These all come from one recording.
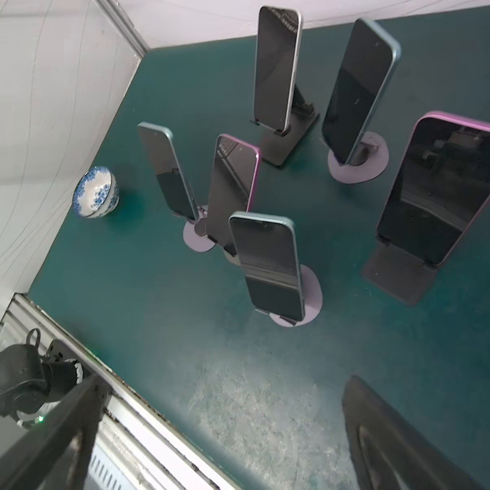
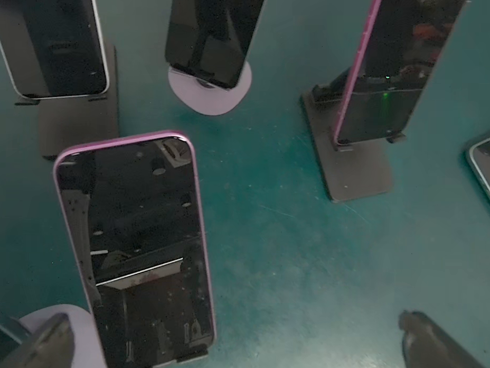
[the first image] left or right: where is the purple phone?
Right

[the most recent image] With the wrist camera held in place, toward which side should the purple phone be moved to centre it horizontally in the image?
Right

